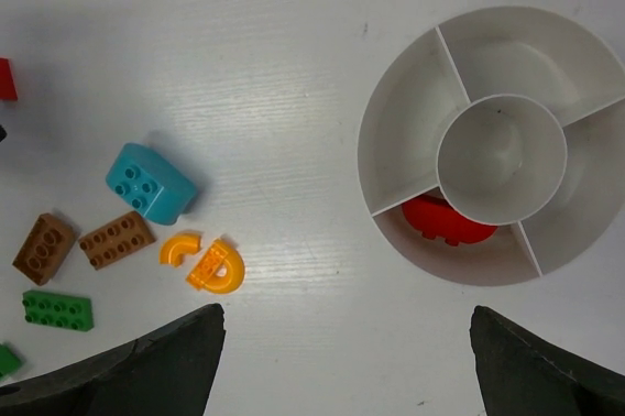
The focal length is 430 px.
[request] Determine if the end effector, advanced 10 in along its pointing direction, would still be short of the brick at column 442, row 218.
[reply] No.
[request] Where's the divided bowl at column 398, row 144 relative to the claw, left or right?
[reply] Right, no doubt.
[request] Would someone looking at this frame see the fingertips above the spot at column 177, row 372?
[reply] Yes.
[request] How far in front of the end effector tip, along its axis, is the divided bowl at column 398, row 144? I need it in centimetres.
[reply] Estimated 17.5 cm.
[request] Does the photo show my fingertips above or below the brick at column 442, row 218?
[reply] In the photo, the fingertips are below the brick at column 442, row 218.
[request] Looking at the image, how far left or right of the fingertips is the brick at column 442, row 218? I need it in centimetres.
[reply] 5.7 cm right, more or less.
